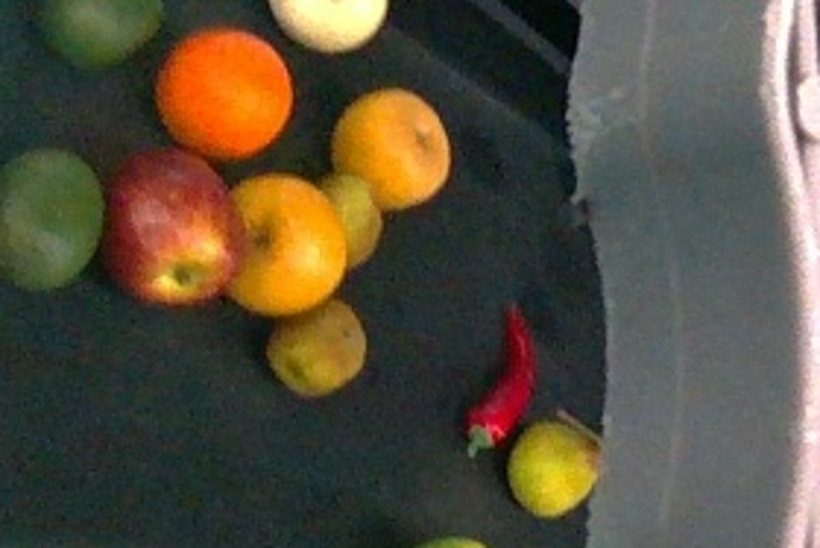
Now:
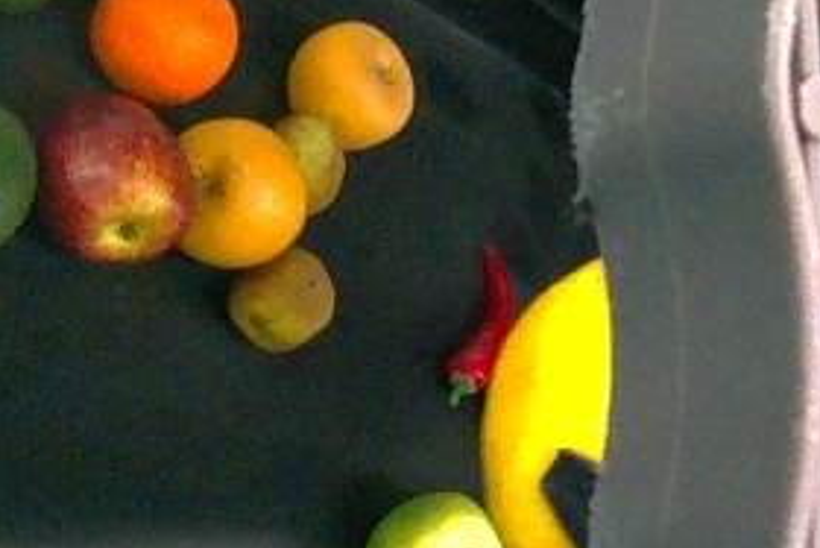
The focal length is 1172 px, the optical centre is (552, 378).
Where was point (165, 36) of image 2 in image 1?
[224, 96]
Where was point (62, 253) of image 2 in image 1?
[120, 293]
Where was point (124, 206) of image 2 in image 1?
[180, 253]
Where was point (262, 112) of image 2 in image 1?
[307, 170]
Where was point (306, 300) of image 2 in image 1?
[339, 349]
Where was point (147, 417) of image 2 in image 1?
[186, 450]
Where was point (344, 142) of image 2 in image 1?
[381, 201]
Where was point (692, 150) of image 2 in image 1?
on the gripper
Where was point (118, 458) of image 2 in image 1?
[157, 487]
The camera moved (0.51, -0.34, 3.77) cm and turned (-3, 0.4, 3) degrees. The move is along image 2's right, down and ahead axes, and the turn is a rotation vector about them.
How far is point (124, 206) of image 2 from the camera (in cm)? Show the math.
Match in image 1: (180, 253)
Lens distortion: small
With the camera's turn undone = (180, 253) rotated by (3, -0.4, -3) degrees = (161, 210)
Parallax in x = 161 - 124 = 37 px
Pixels from centre = 161 - 552 = -391 px
Depth = (focal length · move right - pixels from centre · move ahead) / parallax = (1172 · 0.51 - (-391) · 3.77) / 37 = (597.72 - (-1474.07)) / 37 = 2071.79 / 37 = 56.0 cm
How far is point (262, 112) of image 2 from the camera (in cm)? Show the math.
Match in image 1: (307, 170)
Lens distortion: small
With the camera's turn undone = (307, 170) rotated by (3, -0.4, -3) degrees = (284, 119)
Parallax in x = 284 - 262 = 22 px
Pixels from centre = 284 - 552 = -268 px
Depth = (focal length · move right - pixels from centre · move ahead) / parallax = (1172 · 0.51 - (-268) · 3.77) / 22 = (597.72 - (-1010.36)) / 22 = 1608.08 / 22 = 73.1 cm
